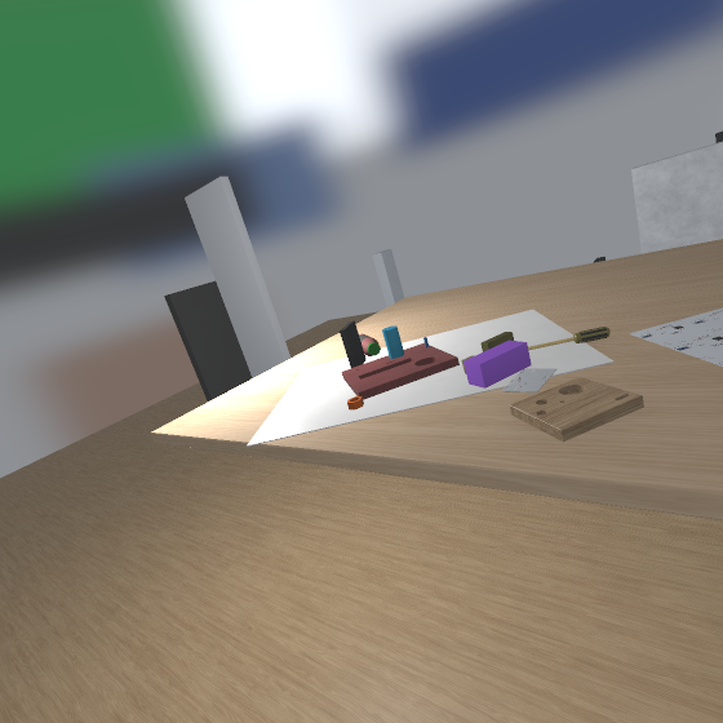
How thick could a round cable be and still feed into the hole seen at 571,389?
approximately 3.2 cm
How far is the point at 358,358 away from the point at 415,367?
approximately 20.1 cm
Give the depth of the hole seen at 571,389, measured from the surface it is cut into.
approximately 1.2 cm
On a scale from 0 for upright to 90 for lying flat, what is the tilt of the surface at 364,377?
approximately 88°
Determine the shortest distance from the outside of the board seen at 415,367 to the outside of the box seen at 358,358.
approximately 1.5 cm
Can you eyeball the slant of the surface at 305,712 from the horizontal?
approximately 0°
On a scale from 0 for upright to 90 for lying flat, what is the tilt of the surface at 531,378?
approximately 90°
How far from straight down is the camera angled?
approximately 75°
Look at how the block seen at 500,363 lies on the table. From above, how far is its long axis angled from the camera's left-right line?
approximately 26°
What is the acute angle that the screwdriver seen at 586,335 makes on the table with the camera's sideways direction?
approximately 11°
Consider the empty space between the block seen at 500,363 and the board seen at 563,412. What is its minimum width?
approximately 10.6 cm
